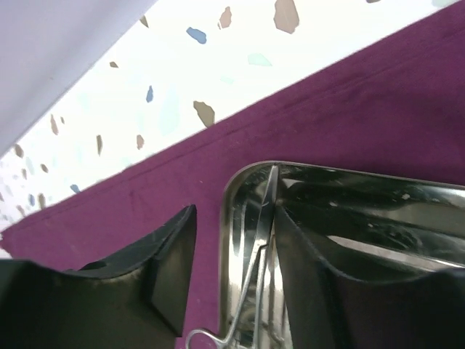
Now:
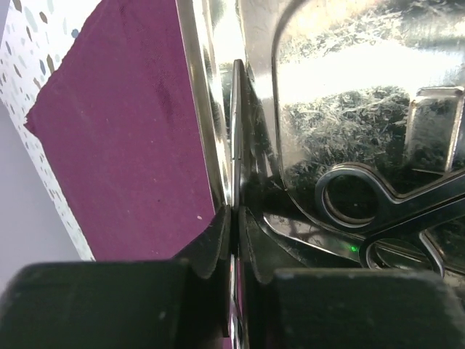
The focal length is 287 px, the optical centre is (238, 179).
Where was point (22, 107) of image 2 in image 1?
out of view
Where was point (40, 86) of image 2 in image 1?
[24, 214]
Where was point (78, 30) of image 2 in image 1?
[78, 187]
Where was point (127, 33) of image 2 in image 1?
[127, 204]
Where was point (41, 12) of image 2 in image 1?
[43, 165]
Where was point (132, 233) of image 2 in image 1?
out of view
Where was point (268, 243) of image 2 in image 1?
on the gripper
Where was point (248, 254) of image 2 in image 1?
on the gripper
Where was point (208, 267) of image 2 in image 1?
on the gripper
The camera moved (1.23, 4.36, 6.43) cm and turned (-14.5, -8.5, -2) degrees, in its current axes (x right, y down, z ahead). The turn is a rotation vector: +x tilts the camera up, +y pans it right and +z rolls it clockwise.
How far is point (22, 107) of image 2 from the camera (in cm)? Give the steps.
Same point in image 1: out of view, so can't triangulate
Estimated depth ~ 39.7 cm
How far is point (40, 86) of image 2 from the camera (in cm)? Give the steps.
Same point in image 1: (24, 214)
Lens distortion: small
Without the rotation = (24, 214) rotated by (14.5, 8.5, 2) degrees = (84, 135)
Disparity in y = 135 - 86 = 49 px
Pixels from centre = 135 - 179 = -44 px
Depth = (focal length * move down - pixels from centre * move ahead) / disparity = (287 * 4.36 - (-44) * 6.43) / 49 = (1251.32 - (-282.92)) / 49 = 1534.24 / 49 = 31.3 cm
